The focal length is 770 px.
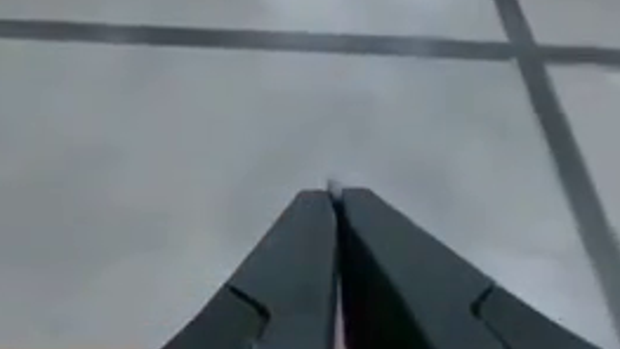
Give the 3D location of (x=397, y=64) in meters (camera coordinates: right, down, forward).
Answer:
(0.215, -0.276, 1.897)

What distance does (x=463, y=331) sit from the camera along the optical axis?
2.65 inches

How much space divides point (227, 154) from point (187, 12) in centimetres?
49.6

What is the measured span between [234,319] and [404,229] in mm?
29

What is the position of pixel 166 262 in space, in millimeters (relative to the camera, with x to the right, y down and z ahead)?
(-270, 161, 1440)

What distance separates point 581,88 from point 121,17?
1.167m

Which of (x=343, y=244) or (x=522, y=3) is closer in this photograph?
(x=343, y=244)

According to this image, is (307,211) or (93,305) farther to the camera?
(93,305)

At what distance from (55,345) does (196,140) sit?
53.2 centimetres

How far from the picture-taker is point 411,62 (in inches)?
75.23

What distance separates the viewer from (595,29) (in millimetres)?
2102

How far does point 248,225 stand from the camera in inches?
59.91

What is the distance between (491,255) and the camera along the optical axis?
5.074 ft

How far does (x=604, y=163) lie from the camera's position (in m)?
1.755

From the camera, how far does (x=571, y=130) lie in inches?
71.31

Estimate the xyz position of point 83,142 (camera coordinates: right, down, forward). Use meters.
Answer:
(-0.481, -0.069, 1.601)

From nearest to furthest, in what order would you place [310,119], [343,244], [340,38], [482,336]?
1. [482,336]
2. [343,244]
3. [310,119]
4. [340,38]

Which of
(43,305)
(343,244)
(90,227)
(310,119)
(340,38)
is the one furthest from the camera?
(340,38)

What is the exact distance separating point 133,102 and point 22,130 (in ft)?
0.811

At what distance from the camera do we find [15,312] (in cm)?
133.2

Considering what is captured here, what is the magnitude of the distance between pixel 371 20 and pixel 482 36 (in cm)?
29.5

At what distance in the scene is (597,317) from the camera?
1485 millimetres

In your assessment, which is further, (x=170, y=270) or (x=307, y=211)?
(x=170, y=270)
